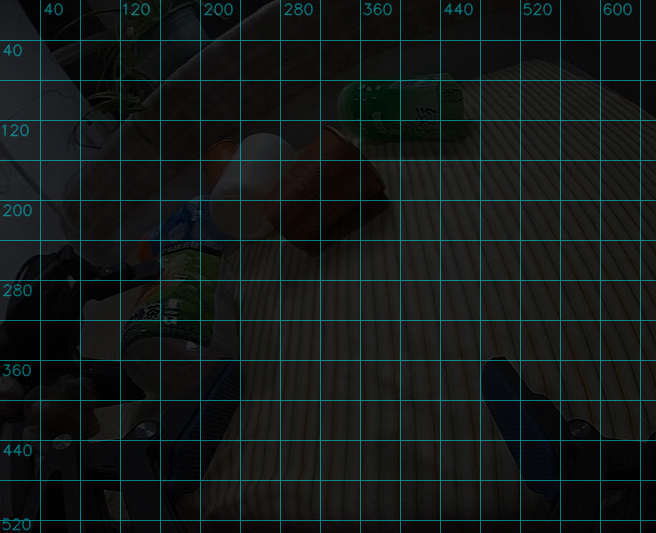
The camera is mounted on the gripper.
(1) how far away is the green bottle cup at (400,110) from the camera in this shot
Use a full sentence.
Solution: In this image, the depth of the green bottle cup at (400,110) is roughly 27.3 cm.
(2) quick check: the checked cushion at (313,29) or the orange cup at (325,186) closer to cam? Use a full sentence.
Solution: The checked cushion at (313,29) and the orange cup at (325,186) differ in depth, and the closer of them is the orange cup.
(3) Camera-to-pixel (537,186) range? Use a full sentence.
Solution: From the lens, pixel (537,186) is about 19.2 cm away.
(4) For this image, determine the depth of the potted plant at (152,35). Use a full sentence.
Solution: The estimated depth of the potted plant at (152,35) from the camera is 41.8 cm.
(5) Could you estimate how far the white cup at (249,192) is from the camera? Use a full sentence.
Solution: From where the picture was taken, the white cup at (249,192) is about 28.9 cm away.
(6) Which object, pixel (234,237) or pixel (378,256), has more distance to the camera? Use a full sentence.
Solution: Comparing pixel (378,256) and pixel (234,237), the more distant object is pixel (234,237).
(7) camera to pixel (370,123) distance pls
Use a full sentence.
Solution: From the lens, pixel (370,123) is about 30.4 cm away.
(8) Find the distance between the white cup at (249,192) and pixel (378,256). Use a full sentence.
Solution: The distance separating the white cup at (249,192) and pixel (378,256) is roughly 13.4 cm.
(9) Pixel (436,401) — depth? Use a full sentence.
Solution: Relative to the camera, pixel (436,401) sits at a depth of 14.8 cm.
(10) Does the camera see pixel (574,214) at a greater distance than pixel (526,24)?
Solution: No
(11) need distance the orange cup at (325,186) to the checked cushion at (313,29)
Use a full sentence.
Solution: The 3D distance between the orange cup at (325,186) and the checked cushion at (313,29) comes to 26.2 cm.
